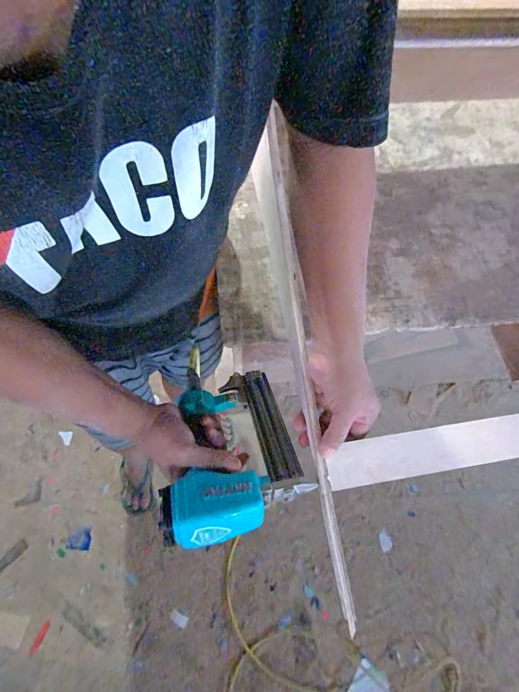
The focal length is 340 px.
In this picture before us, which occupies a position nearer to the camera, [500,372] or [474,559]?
[474,559]

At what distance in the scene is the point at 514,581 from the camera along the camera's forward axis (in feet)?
3.705

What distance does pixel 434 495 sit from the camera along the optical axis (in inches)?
48.38

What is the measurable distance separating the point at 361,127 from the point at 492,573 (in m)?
1.438

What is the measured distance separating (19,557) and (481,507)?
5.021 feet

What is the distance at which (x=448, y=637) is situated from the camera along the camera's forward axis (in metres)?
1.060

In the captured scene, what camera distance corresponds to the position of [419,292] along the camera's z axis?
1.766 feet

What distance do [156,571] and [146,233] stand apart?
1.161m

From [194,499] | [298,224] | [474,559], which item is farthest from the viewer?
[474,559]

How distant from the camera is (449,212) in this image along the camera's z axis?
2.016 feet

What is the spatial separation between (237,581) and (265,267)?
3.326 ft

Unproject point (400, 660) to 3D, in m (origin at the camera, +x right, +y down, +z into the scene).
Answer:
(0.417, 0.934, 1.021)

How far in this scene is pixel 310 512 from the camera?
113.2 centimetres

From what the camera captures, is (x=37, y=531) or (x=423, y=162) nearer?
(x=423, y=162)

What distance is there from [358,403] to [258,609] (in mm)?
1000

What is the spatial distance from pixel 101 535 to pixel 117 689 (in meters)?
0.395

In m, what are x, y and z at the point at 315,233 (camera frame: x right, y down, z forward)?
(0.060, -0.122, 0.373)

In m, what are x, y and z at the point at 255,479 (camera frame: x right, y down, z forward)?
(-0.004, 0.145, 0.376)

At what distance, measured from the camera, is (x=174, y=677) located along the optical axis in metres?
0.984

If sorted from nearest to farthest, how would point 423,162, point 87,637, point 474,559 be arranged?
point 423,162, point 87,637, point 474,559

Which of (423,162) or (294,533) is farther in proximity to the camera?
(294,533)

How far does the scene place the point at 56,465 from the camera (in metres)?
1.163

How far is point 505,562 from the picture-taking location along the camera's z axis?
115.6cm
